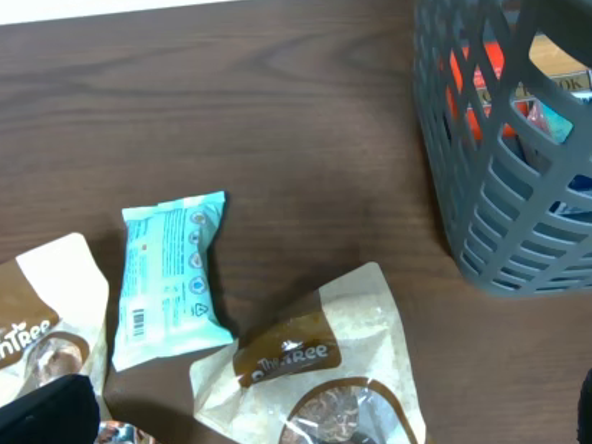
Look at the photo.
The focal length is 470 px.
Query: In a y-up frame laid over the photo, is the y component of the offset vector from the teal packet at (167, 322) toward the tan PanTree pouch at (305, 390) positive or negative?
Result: Negative
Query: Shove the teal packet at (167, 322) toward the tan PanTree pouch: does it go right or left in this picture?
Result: Right
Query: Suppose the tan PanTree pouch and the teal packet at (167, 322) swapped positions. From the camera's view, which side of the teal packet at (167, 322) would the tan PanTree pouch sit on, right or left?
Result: Left
